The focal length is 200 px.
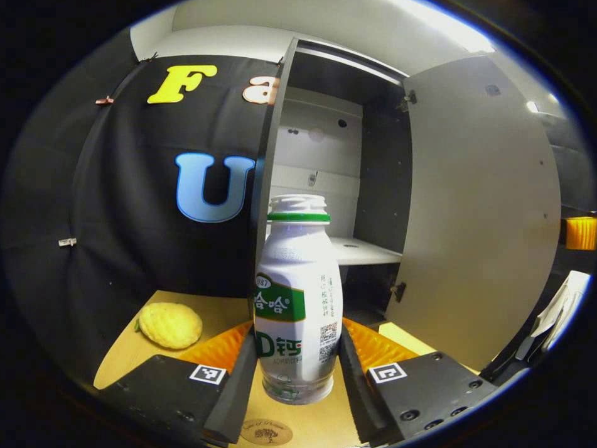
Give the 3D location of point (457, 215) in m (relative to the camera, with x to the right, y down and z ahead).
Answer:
(0.309, -0.019, 0.300)

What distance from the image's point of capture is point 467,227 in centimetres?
27.7

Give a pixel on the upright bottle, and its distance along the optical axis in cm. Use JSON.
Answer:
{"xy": [297, 299], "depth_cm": 10.1}

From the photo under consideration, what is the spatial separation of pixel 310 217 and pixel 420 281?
40.4 cm

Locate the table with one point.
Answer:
(127, 355)

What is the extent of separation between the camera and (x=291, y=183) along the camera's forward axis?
25.35 inches

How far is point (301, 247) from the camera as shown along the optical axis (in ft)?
0.35

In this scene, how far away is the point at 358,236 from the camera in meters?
0.68

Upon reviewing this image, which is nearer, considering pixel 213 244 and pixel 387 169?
pixel 387 169

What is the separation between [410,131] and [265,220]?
18.23 inches

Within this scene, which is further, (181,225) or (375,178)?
(181,225)

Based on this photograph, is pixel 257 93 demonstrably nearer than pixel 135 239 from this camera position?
No

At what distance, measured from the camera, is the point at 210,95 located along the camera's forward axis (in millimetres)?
647

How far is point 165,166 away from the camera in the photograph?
24.84 inches

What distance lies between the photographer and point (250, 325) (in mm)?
129

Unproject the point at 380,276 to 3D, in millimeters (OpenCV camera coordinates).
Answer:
(232, 166, 516)

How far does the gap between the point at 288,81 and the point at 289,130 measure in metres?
0.22

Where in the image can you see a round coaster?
(267, 431)

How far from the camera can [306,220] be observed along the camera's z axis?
10.9 centimetres

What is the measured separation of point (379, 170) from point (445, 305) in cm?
47.8
